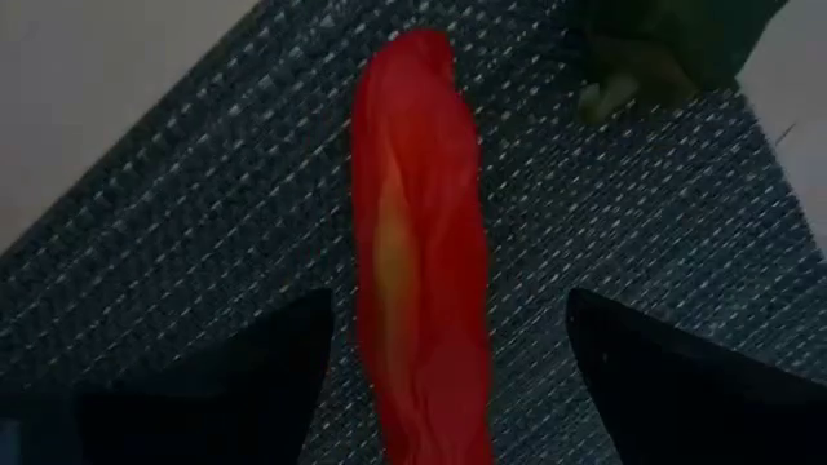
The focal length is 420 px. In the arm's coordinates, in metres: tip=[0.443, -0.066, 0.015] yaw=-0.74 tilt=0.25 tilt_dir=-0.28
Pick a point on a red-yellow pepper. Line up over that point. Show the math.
Red-yellow pepper: pixel (418, 215)
Spot straight below the gripper: (455, 309)
Offset right in the picture ≈ -0.011 m
Offset up in the picture ≈ 0.027 m
Picture right, in the arm's axes = (cos(yaw), sin(yaw)) = (cos(-0.74), sin(-0.74)) = (0.738, -0.674)
Picture up, in the arm's axes = (-sin(yaw), cos(yaw)) = (0.674, 0.738)
Move = offset right * picture right + offset up * picture up = -0.011 * (0.738, -0.674) + 0.027 * (0.674, 0.738) = (0.010, 0.027) m
New position = tip + move = (0.443, -0.066) + (0.010, 0.027) = (0.453, -0.039) m
Length of the move = sqrt(0.010^2 + 0.027^2) = 0.029 m
Lined up before the move (within 0.02 m)? 0.029 >= 0.02, so no
